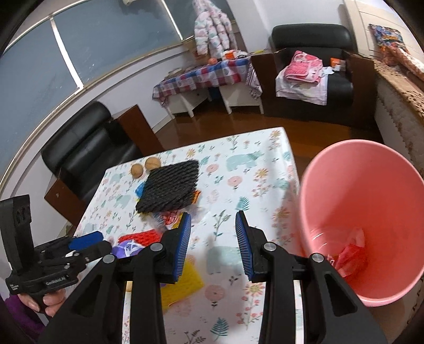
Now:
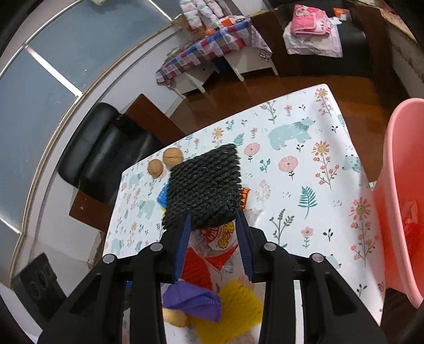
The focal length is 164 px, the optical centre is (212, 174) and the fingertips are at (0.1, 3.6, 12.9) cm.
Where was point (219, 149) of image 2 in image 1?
[186, 162]
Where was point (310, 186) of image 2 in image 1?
[246, 197]
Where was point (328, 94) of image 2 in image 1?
[281, 135]
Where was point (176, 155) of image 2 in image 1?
[156, 163]
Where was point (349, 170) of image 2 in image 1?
[277, 188]
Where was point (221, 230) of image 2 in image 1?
[177, 217]
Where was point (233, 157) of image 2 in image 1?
[194, 168]
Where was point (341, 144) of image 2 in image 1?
[277, 171]
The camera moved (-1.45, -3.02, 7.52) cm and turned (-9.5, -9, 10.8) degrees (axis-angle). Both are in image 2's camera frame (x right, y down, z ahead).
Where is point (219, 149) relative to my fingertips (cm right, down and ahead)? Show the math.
In image 1: (186, 162)
Lens distortion: small
Without the rotation = (186, 162) rotated by (9.5, 9, -10.8) degrees = (207, 137)
Disparity in x = 207 − 219 = -12 px
Pixels from centre = 207 − 212 = -5 px
Depth = (focal length × move right − pixels from centre × move ahead) ÷ disparity = (164 × (-1.45) − (-5) × 7.52) ÷ (-12) = (-237.8 − (-37.6)) ÷ (-12) = -200.2 ÷ (-12) = 16.7 cm
Right of the camera = (x − centre x) × depth ÷ focal length = (219 − 212) × 16.7 ÷ 164 = 0.7 cm
Down from the camera = (y − centre y) × depth ÷ focal length = (149 − 174) × 16.7 ÷ 164 = -2.5 cm
From the fingertips = (right, down, depth) − fingertips = (0.7, -2.5, 16.7) − (0.1, 3.6, 12.9) = (0.6, -6.1, 3.8) cm
Is that point where the fingertips would close? no
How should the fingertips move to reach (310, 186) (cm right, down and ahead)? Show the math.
In image 1: (246, 197)
Lens distortion: too large to triangulate
Depth ≈ 14.7 cm
Right of the camera ≈ 10.1 cm
Down from the camera ≈ 1.2 cm
From the fingertips = (right, down, depth) − fingertips = (10.1, 1.2, 14.7) − (0.1, 3.6, 12.9) = (10.0, -2.4, 1.8) cm
Is that point where the fingertips would close? no
